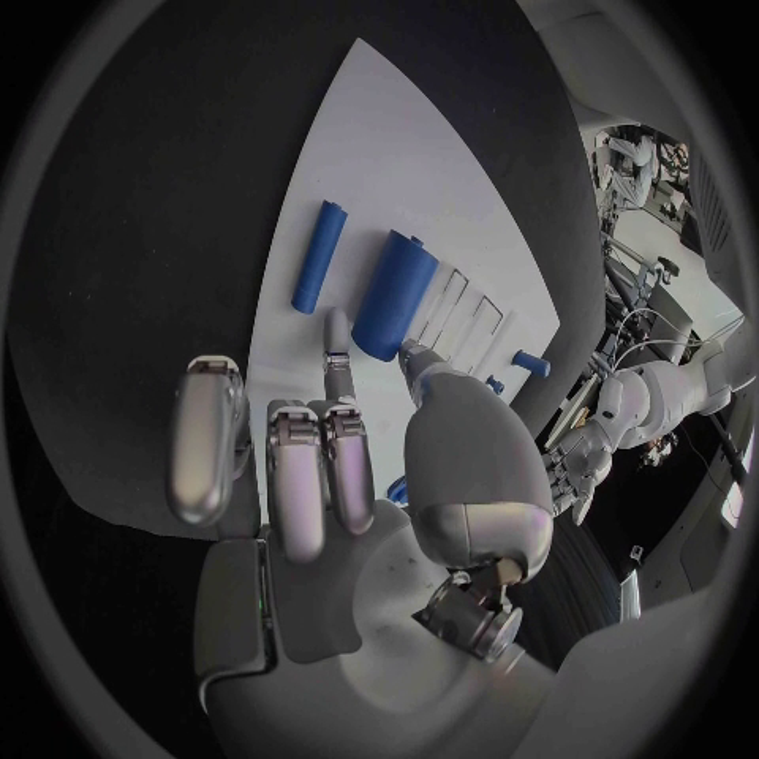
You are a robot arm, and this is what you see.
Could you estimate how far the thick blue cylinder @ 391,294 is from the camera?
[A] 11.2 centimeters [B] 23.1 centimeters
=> [A] 11.2 centimeters
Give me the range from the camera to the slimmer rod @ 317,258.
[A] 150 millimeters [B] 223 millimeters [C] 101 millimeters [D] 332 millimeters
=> [C] 101 millimeters
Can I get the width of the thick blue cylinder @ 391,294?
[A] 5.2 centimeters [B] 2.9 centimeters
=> [B] 2.9 centimeters
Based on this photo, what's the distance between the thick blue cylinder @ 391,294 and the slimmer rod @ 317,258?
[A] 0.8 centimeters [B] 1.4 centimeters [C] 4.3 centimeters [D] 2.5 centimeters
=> [C] 4.3 centimeters
